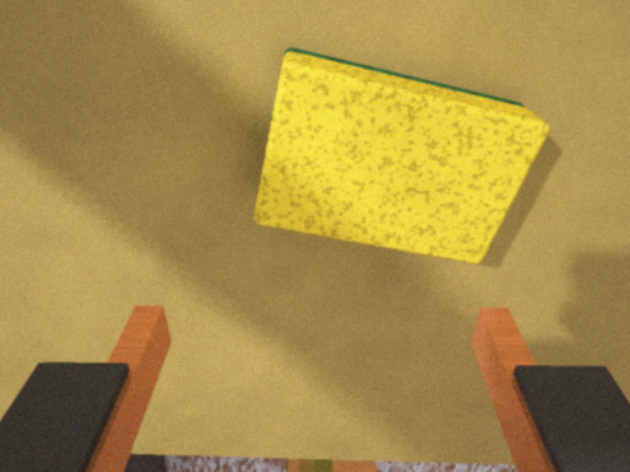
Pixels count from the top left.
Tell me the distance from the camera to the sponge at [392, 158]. It's about 0.164 m away.
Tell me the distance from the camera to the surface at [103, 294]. It's about 0.229 m away.
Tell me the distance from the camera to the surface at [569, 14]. It's about 0.165 m away.
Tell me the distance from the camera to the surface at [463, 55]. It's about 0.172 m away.
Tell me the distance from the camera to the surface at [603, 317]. It's about 0.243 m away.
